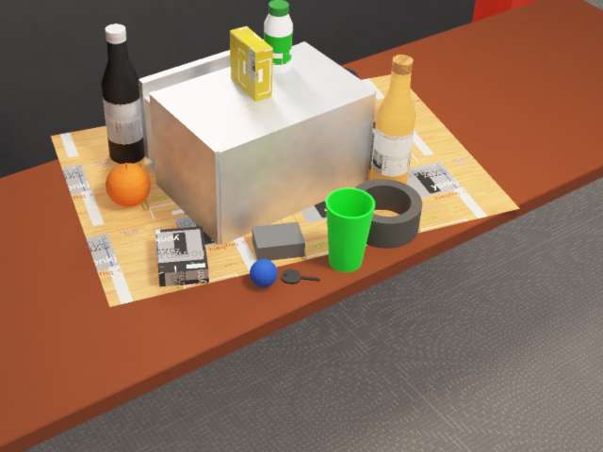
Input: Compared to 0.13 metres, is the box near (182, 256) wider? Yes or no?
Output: No
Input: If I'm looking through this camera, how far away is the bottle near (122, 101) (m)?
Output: 1.48 metres
